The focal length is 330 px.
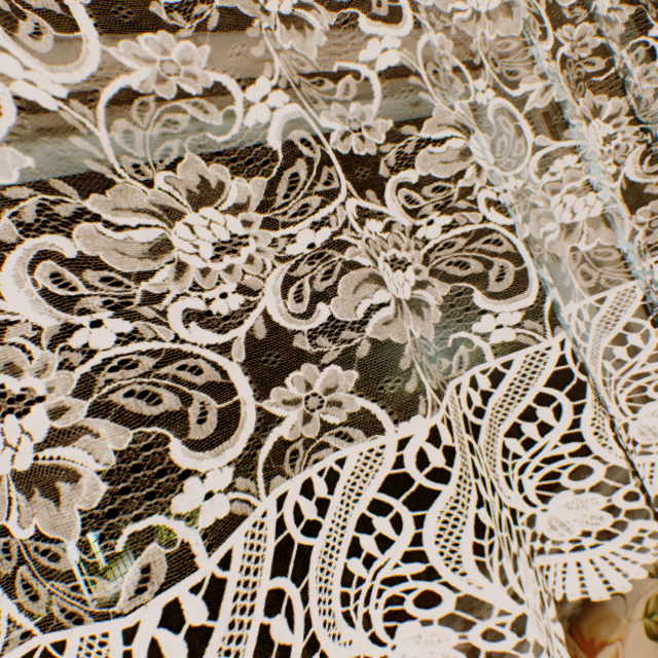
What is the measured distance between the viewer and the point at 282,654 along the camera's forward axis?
6.30m

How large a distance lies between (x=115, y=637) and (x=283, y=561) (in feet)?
17.2

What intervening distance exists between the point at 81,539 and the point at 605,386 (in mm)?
27642

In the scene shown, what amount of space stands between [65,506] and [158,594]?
33597 millimetres

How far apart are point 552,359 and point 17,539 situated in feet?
138

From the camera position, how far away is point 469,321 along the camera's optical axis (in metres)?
38.2

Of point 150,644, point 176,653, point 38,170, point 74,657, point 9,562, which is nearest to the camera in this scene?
point 38,170

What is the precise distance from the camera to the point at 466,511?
8.06 meters

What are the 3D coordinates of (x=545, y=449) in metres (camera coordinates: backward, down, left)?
(-8.94, 3.28, -5.88)

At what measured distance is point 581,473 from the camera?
801 mm

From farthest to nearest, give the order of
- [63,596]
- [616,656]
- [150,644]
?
[63,596] → [150,644] → [616,656]

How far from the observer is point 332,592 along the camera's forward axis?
24.2 ft

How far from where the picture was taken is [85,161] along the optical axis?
52 cm

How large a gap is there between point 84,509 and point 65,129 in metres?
37.8

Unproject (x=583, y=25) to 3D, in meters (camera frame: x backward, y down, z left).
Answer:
(-1.38, -1.27, -1.06)

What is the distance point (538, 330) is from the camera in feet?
64.2

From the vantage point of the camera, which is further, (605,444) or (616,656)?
(605,444)

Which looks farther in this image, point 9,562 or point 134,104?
point 9,562

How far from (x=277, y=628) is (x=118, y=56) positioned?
9.55m

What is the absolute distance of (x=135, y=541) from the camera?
11672 mm

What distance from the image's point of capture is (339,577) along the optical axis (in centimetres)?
768

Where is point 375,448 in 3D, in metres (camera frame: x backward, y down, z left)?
(-13.75, 5.01, -1.96)

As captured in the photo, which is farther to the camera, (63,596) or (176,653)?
(63,596)
